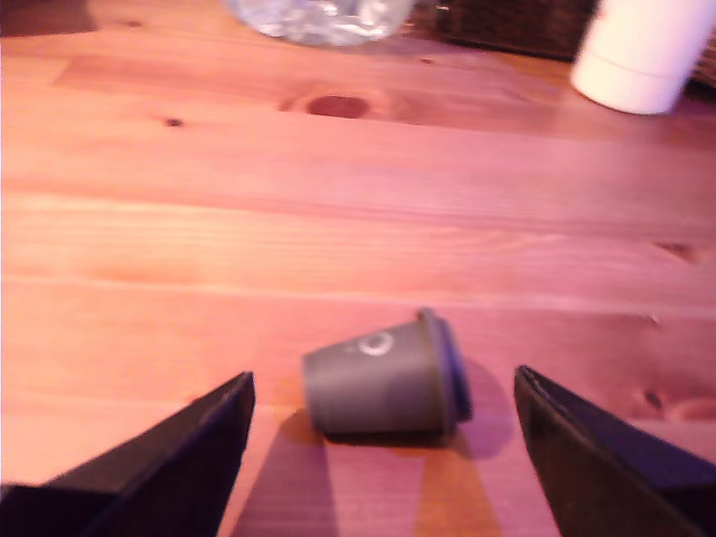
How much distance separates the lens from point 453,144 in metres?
0.290

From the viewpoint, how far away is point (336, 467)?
14.3 cm

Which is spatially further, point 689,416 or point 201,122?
point 201,122

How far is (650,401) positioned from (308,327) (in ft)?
0.389

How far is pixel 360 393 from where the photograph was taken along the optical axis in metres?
0.139

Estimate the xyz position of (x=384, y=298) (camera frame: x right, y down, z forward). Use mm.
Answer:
(11, 11, 193)

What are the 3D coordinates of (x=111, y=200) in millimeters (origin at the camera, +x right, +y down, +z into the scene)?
(-104, -29, 217)

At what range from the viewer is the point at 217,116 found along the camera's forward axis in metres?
0.282

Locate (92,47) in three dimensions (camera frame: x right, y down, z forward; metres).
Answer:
(-0.170, -0.143, 0.329)

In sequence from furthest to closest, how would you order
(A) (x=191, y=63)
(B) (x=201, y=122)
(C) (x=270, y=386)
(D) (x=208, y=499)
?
(A) (x=191, y=63), (B) (x=201, y=122), (C) (x=270, y=386), (D) (x=208, y=499)

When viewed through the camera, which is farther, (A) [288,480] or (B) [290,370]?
(B) [290,370]

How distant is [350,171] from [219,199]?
68 millimetres

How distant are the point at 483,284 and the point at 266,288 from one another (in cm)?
8.6

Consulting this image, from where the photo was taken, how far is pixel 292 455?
0.144m

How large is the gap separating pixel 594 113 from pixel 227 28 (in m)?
0.270

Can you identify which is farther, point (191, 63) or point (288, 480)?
point (191, 63)

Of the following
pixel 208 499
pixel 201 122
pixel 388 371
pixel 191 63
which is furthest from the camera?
pixel 191 63

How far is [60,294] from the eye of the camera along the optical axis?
17.7cm

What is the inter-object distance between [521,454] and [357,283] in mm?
83

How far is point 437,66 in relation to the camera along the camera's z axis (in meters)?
0.375

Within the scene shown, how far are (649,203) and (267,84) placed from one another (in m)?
0.230

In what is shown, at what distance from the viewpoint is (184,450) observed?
96 mm

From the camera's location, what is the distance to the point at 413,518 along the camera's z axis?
0.443 ft
